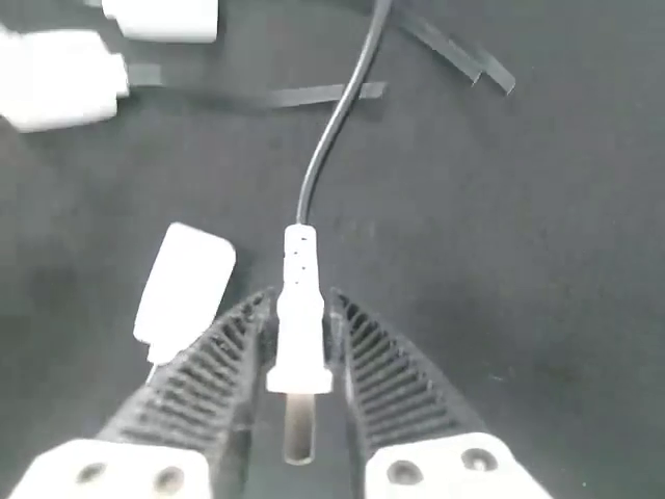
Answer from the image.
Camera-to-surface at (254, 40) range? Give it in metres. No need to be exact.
~0.25 m
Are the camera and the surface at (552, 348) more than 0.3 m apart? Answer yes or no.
no
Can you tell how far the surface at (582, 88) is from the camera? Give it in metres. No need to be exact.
~0.26 m
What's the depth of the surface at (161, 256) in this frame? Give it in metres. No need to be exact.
~0.21 m
